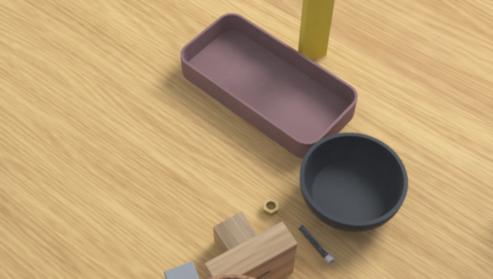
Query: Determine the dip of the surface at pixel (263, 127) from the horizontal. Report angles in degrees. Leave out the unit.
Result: 90
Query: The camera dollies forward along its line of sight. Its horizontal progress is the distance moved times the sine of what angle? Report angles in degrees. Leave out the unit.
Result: 34
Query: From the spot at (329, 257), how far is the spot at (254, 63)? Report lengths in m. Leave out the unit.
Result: 0.224
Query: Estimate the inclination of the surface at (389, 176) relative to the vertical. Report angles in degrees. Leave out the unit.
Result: 32
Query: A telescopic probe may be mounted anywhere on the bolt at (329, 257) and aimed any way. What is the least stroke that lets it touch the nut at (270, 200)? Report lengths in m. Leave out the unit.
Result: 0.024
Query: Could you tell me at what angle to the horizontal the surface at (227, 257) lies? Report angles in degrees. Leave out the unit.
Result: 0
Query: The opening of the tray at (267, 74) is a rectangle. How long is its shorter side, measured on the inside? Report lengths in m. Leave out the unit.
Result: 0.079
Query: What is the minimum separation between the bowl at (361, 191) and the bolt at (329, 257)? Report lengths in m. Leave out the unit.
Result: 0.013
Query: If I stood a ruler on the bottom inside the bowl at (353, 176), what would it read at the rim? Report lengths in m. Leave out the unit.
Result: 0.028
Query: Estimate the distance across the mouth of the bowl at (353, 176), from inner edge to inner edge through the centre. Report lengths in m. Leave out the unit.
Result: 0.085
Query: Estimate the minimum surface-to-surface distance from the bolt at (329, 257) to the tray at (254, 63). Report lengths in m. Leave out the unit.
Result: 0.070
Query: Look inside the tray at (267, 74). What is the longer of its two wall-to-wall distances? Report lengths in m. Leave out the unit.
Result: 0.164
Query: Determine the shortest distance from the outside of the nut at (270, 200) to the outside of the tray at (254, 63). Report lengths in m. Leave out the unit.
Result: 0.054
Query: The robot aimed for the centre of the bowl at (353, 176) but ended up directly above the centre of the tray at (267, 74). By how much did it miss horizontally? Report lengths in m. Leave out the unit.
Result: 0.140
